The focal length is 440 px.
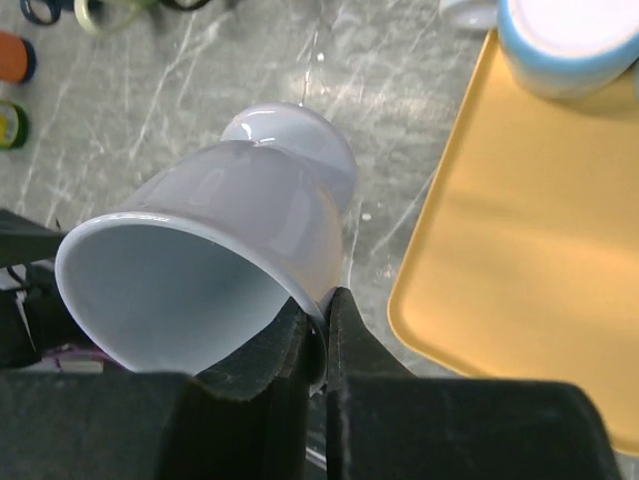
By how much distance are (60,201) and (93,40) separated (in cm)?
19.6

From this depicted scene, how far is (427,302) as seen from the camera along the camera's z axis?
354 mm

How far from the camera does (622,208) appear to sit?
28.6cm

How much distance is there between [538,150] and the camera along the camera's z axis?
1.004ft

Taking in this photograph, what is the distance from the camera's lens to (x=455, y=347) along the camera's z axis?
1.142 feet

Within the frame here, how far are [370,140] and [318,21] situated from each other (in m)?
0.112

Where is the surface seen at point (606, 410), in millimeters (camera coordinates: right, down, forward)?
(208, 124, 303)

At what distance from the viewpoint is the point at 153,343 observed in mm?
160

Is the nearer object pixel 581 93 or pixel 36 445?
pixel 36 445

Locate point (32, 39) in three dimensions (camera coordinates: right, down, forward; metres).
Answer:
(-0.344, -0.241, 0.536)

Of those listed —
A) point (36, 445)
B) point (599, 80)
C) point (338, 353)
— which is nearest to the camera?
point (36, 445)

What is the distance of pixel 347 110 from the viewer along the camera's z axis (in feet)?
1.211

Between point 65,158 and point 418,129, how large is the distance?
1.413ft

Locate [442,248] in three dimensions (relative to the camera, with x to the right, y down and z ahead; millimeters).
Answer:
(98, 7, 344)

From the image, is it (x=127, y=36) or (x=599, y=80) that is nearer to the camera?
(x=599, y=80)

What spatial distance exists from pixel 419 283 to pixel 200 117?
268 millimetres

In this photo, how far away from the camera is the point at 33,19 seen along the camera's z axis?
1.460 feet

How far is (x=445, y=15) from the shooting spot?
0.949 ft

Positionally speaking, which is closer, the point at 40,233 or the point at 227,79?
the point at 40,233

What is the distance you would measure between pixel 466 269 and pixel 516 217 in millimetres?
55

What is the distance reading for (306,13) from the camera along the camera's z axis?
37.6cm

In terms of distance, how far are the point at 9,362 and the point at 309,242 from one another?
1.431 feet

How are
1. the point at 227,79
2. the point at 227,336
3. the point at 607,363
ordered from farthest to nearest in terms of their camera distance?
1. the point at 227,79
2. the point at 607,363
3. the point at 227,336
